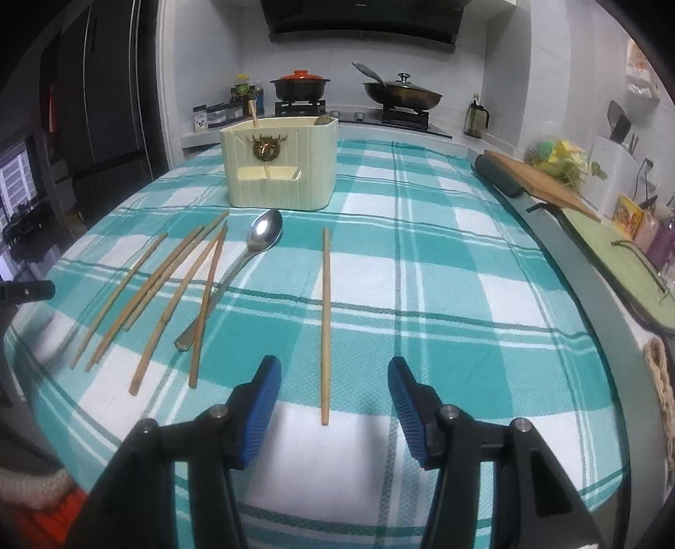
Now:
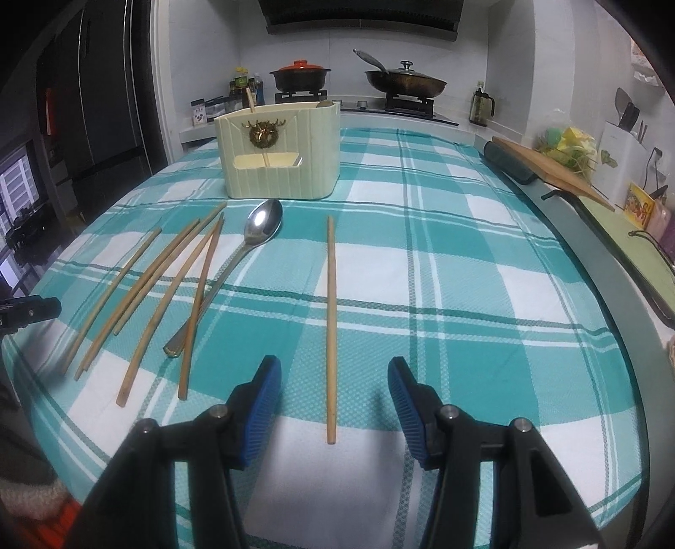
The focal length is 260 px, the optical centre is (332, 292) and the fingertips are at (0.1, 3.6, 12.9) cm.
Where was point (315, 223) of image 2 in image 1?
[312, 233]
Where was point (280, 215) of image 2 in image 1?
[280, 225]
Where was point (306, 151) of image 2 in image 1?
[305, 165]
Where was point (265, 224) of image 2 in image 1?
[267, 233]
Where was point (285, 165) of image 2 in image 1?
[285, 178]
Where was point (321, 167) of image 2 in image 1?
[318, 181]
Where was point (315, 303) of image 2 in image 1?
[312, 305]
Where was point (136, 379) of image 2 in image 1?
[147, 370]
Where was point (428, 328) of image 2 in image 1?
[411, 329]
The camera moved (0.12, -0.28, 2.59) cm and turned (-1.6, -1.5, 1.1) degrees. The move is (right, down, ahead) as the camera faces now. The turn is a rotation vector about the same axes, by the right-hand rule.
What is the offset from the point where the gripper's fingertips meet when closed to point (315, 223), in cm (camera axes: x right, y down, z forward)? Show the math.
Same point in image 1: (312, 233)
Lens distortion: small
Corrected for the turn = (312, 233) rotated by (1.6, 1.5, -1.1) degrees = (318, 226)
Parallax in x = 318 - 315 = 3 px, too small to triangulate
Depth ≈ 28.2 cm
Right of the camera ≈ -2.0 cm
Down from the camera ≈ -7.6 cm
From the fingertips = (right, down, depth) - fingertips = (-2.0, -7.6, 28.2) - (0.1, 3.6, 12.9) = (-2.1, -11.2, 15.3) cm
Would closing now pinch that exact spot? no
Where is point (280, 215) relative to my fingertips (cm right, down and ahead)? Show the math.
Same point in image 1: (280, 225)
Lens distortion: small
Corrected for the turn = (280, 225) rotated by (1.6, 1.5, -1.1) degrees = (285, 219)
Parallax in x = 285 - 280 = 5 px, too small to triangulate
Depth ≈ 26.5 cm
Right of the camera ≈ -5.6 cm
Down from the camera ≈ -8.1 cm
From the fingertips = (right, down, depth) - fingertips = (-5.6, -8.1, 26.5) - (0.1, 3.6, 12.9) = (-5.7, -11.7, 13.6) cm
Would closing now pinch that exact spot? no
